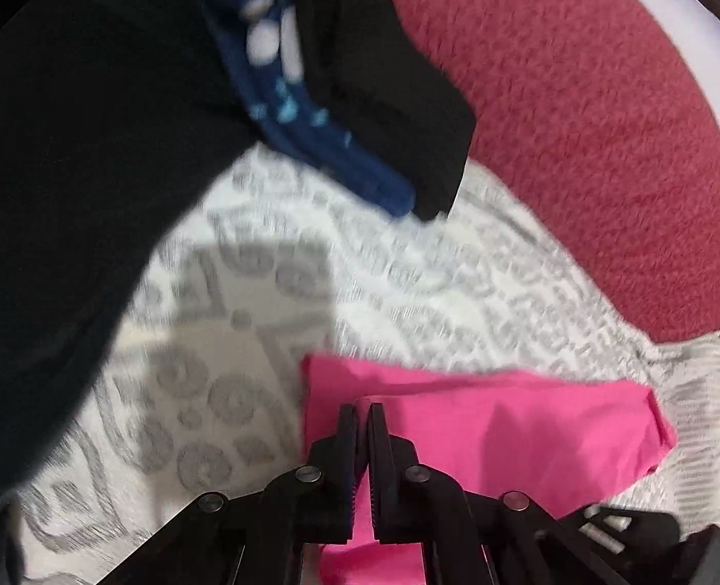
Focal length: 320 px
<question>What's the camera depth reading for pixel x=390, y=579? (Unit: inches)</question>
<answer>4.1 inches</answer>
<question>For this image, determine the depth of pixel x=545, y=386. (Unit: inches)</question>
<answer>9.2 inches</answer>
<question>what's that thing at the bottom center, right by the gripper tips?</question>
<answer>it's a folded piece of bright pink fabric.</answer>
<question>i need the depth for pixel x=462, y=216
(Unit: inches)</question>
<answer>13.2 inches</answer>
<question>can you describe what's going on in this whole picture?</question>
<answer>a black gripper is reaching down to a folded pink cloth lying on white fabric with a grey swirly pattern. there's a big dark fabric area on the left and a black and blue piece with white and light blue spots near the top. a red textured surface fills the upper right.</answer>
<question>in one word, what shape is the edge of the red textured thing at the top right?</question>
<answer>curved</answer>
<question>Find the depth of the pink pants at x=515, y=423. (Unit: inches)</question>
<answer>7.6 inches</answer>
